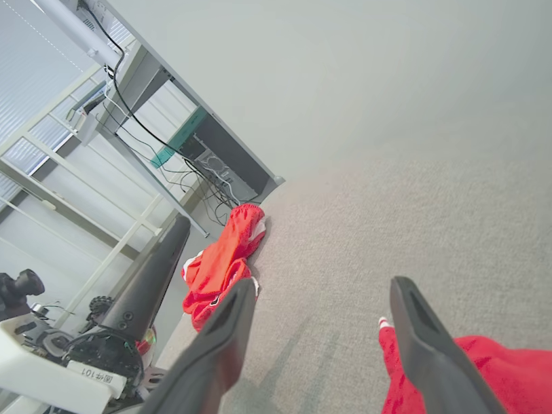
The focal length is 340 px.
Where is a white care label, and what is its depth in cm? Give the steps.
Position in the image: (115, 381)
Edge pixels: (77, 361), (123, 389)
Size in the image = √((123 - 77)² + (389 - 361)²) = 54 px
Real size ≈ 2.8 cm
Distance = focal length · real size / size in the image = 340 · 2.8 / 54 = 17.6 cm
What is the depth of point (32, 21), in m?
1.747
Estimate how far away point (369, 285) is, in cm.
29.5
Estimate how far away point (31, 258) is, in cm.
186.6
